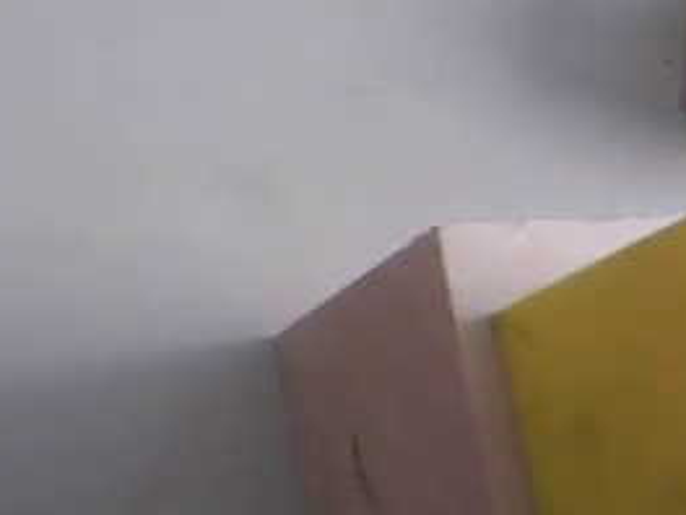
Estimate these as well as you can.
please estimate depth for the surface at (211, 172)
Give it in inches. 12.0 in
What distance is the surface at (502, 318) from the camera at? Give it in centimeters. 22.6 cm
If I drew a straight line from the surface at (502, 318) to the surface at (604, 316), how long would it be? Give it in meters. 0.028 m
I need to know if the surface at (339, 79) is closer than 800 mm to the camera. yep
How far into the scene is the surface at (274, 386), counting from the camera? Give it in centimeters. 29.4 cm
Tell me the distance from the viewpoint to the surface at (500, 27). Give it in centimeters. 35.7 cm
